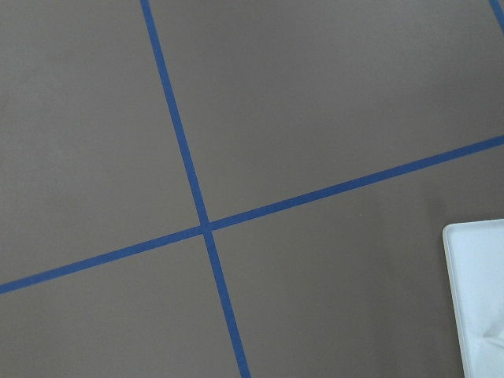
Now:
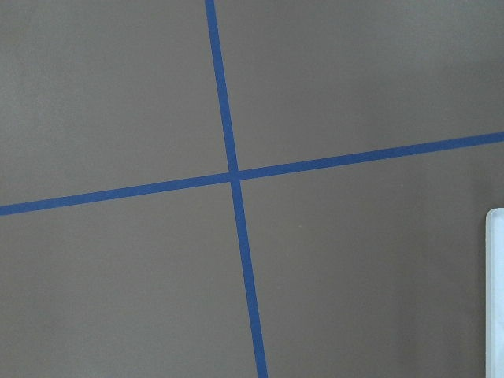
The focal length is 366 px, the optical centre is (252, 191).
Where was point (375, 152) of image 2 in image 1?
[331, 188]
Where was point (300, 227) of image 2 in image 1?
[272, 267]
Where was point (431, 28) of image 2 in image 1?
[366, 68]
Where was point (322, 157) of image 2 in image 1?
[284, 199]
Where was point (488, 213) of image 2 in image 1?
[444, 229]
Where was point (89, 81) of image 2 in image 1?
[62, 159]
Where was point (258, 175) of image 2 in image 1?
[227, 224]
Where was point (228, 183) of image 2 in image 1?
[201, 236]
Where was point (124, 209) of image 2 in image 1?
[107, 273]
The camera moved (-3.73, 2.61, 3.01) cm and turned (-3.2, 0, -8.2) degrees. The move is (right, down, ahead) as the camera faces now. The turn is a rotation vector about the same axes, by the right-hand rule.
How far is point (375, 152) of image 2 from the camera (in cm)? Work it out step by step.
Same point in image 1: (331, 188)
Lens distortion: small
With the camera's turn undone = (331, 188) rotated by (3.2, 0, 8.2) degrees = (332, 179)
Parallax in x = 332 - 375 = -43 px
Pixels from centre = 332 - 252 = 80 px
Depth = (focal length * move right - pixels from centre * move ahead) / parallax = (366 * (-3.73) - 80 * 3.01) / (-43) = (-1365.18 - 240.8) / (-43) = -1605.98 / (-43) = 37.3 cm
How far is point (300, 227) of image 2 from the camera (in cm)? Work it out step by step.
Same point in image 1: (272, 267)
Lens distortion: small
With the camera's turn undone = (272, 267) rotated by (3.2, 0, 8.2) degrees = (262, 248)
Parallax in x = 262 - 300 = -38 px
Pixels from centre = 262 - 252 = 10 px
Depth = (focal length * move right - pixels from centre * move ahead) / parallax = (366 * (-3.73) - 10 * 3.01) / (-38) = (-1365.18 - 30.1) / (-38) = -1395.28 / (-38) = 36.7 cm
